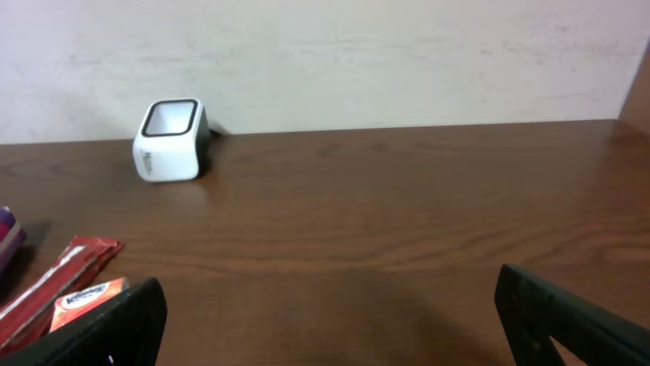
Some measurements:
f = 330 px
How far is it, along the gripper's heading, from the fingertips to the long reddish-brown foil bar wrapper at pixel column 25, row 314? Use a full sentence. The long reddish-brown foil bar wrapper at pixel column 25, row 314 lies ahead of the gripper tips, along the gripper axis, by 122 millimetres.
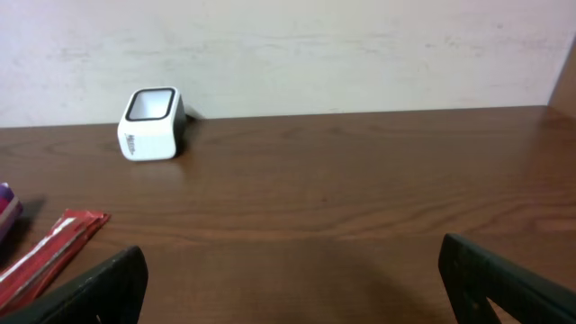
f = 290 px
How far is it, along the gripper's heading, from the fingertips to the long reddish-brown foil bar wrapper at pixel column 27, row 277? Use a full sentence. The long reddish-brown foil bar wrapper at pixel column 27, row 277 lies ahead of the gripper tips, along the gripper axis, by 124 millimetres.
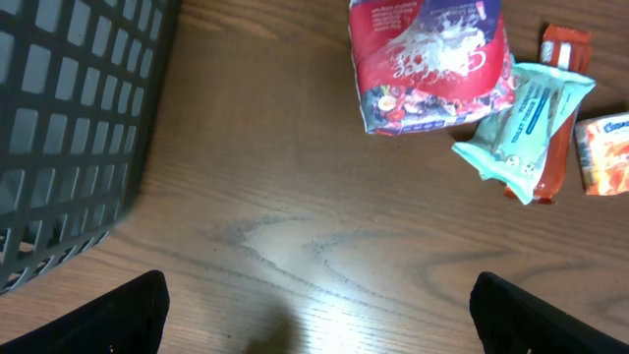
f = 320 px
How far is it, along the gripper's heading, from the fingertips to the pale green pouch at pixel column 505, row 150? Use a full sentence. The pale green pouch at pixel column 505, row 150 lies ahead of the gripper tips, along the gripper axis, by 196 millimetres.
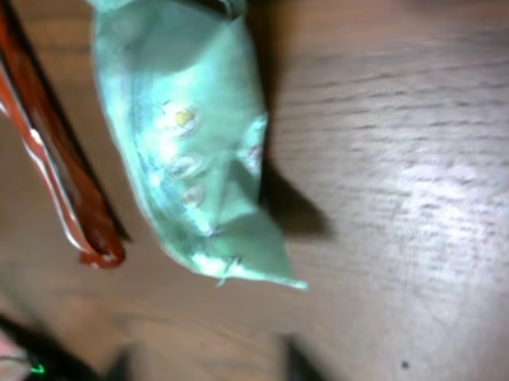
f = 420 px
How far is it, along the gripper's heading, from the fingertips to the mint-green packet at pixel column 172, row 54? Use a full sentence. The mint-green packet at pixel column 172, row 54 lies ahead of the gripper tips, along the gripper axis, by 64 millimetres.
